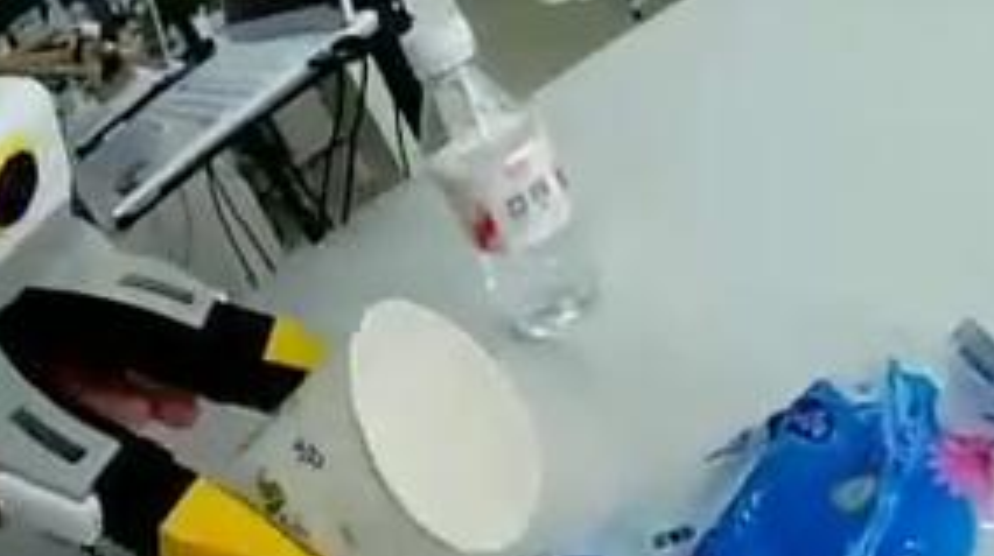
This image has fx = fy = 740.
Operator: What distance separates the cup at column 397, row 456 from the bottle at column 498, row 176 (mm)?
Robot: Best guess: 195 mm.
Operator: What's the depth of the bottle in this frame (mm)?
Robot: Roughly 338 mm from the viewpoint.
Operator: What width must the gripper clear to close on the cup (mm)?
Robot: Roughly 63 mm.
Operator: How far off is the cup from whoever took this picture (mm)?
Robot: That's 169 mm.
